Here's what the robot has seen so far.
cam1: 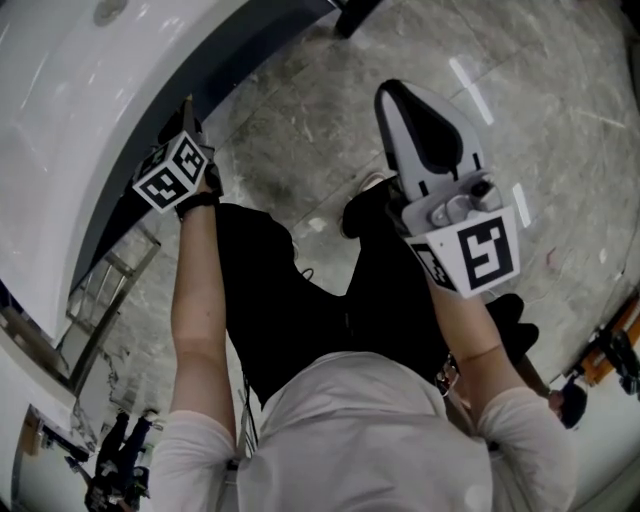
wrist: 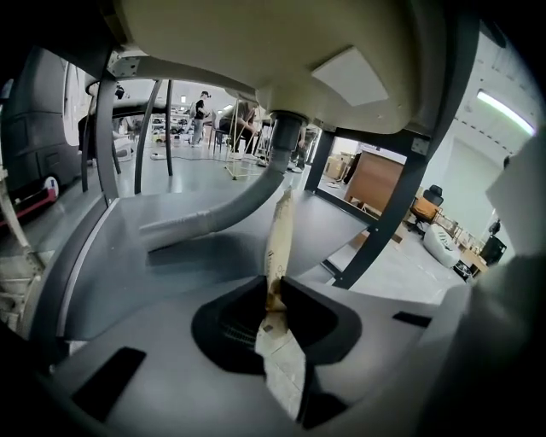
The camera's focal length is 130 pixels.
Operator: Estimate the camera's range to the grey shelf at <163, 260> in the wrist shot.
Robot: About 11.8 centimeters.
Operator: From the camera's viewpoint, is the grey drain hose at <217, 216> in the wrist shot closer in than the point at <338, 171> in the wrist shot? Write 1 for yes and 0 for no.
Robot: 1
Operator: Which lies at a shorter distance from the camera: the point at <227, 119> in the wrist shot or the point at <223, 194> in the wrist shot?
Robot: The point at <223, 194> in the wrist shot.
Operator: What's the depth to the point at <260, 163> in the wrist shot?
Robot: About 176.1 centimeters.
